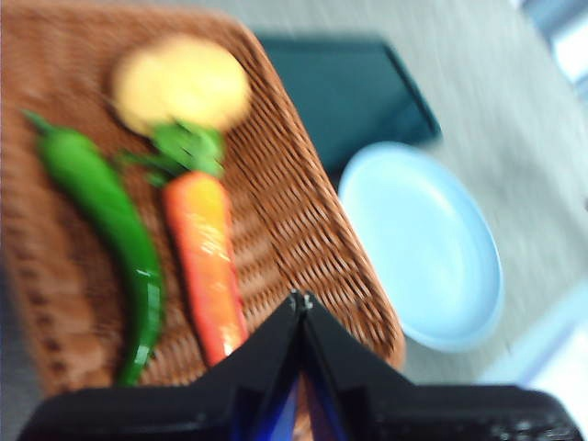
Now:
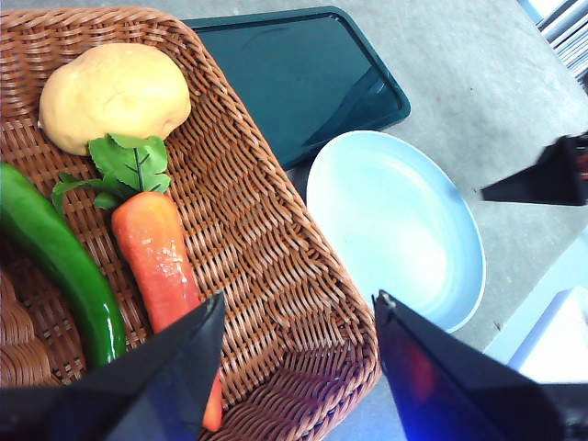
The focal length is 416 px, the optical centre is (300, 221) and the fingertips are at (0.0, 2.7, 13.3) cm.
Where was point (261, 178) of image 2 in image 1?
[302, 175]
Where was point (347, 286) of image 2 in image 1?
[374, 284]
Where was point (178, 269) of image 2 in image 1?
[220, 247]
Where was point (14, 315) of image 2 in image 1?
[66, 270]
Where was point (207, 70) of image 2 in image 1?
[265, 73]
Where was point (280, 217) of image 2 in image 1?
[316, 212]
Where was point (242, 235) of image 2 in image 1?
[276, 227]
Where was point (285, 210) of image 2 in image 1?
[321, 207]
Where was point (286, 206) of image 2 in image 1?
[323, 203]
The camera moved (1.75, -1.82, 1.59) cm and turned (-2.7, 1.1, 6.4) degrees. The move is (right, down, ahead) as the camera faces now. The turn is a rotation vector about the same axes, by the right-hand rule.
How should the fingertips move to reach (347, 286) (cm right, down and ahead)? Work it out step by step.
Same point in image 1: (374, 284)
Lens distortion: small
Corrected for the turn = (374, 284) rotated by (2.7, -1.1, -6.4) degrees = (371, 256)
Shift in y = 256 - 286 = -30 px
Pixels from centre = 256 - 221 = 35 px
Depth = (focal length * move down - pixels from centre * move ahead) / shift = (416 * (-1.82) - 35 * 1.59) / (-30) = (-757.12 - 55.65) / (-30) = -812.77 / (-30) = 27.1 cm
Right of the camera = (x - centre x) * depth / focal length = (347 - 300) * 27.1 / 416 = 3.1 cm
Down from the camera = (y - centre y) * depth / focal length = (286 - 221) * 27.1 / 416 = 4.2 cm
From the fingertips = (right, down, depth) - fingertips = (3.1, 4.2, 27.1) - (0.0, 2.7, 13.3) = (3.1, 1.5, 13.8) cm
Is that point where the fingertips would close? no
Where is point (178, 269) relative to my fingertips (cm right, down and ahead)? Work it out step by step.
Same point in image 1: (220, 247)
Lens distortion: small
Corrected for the turn = (220, 247) rotated by (2.7, -1.1, -6.4) degrees = (214, 237)
Shift in x = 214 - 178 = 36 px
Pixels from centre = 214 - 300 = -86 px
Depth = (focal length * move right - pixels from centre * move ahead) / shift = (416 * 1.75 - (-86) * 1.59) / 36 = (728 - (-136.74)) / 36 = 864.74 / 36 = 24.0 cm
Right of the camera = (x - centre x) * depth / focal length = (178 - 300) * 24.0 / 416 = -7.0 cm
Down from the camera = (y - centre y) * depth / focal length = (269 - 221) * 24.0 / 416 = 2.8 cm
From the fingertips = (right, down, depth) - fingertips = (-7.0, 2.8, 24.0) - (0.0, 2.7, 13.3) = (-7.0, 0.1, 10.7) cm
Is that point where the fingertips would close? no
